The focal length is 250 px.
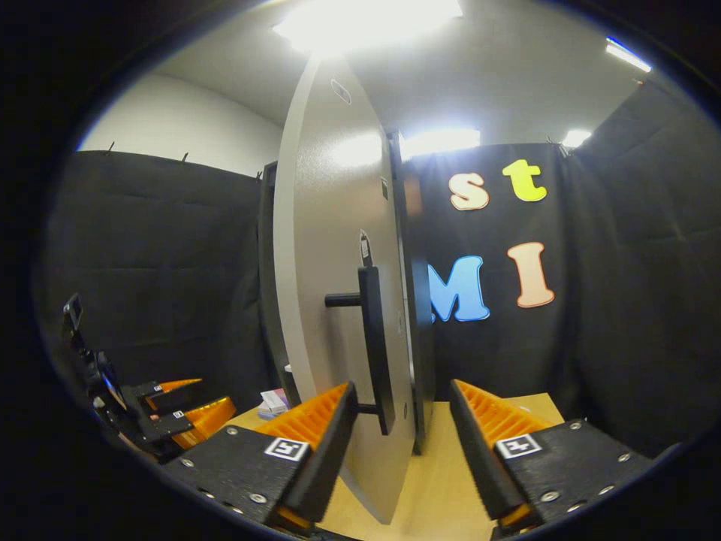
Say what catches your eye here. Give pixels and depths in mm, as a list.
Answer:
- door [325,300]: 154 mm

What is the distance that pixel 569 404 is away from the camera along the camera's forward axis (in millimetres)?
592

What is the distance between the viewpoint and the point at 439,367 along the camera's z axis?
89.8 centimetres

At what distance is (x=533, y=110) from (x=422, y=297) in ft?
6.026

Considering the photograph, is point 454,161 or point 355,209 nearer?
point 355,209

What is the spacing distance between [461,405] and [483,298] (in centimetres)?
89.7

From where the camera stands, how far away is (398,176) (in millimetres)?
444

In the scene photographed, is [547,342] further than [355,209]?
Yes

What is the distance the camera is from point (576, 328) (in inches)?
25.56

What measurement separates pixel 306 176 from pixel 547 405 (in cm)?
101.2

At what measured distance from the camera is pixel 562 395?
0.622 m

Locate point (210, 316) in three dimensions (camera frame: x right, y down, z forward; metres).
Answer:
(-0.419, 0.136, 0.560)

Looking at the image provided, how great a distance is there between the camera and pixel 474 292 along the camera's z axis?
2.929ft

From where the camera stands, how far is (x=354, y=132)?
0.241 metres

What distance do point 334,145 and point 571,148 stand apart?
1.207 meters

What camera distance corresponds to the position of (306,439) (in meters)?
0.073

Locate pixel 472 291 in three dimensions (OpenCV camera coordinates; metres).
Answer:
(0.450, 0.099, 0.898)
